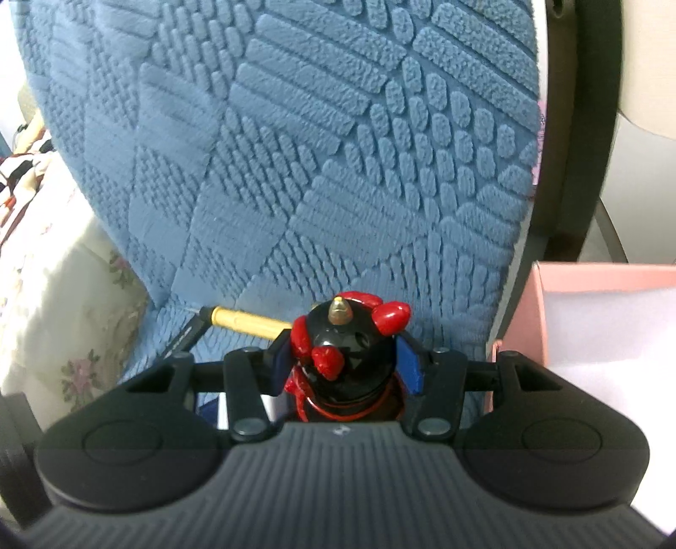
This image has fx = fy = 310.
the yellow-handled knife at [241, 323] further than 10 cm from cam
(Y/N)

Y.

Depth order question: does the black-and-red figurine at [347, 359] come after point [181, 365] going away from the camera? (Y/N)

Y.

